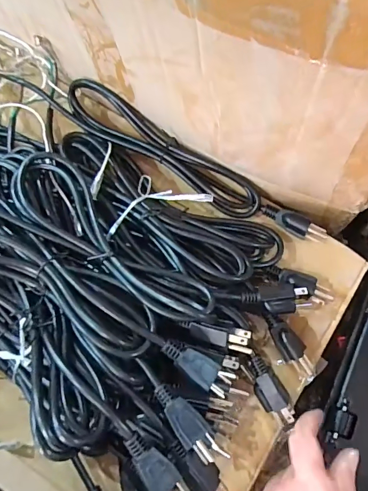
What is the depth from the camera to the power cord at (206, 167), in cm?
42.0
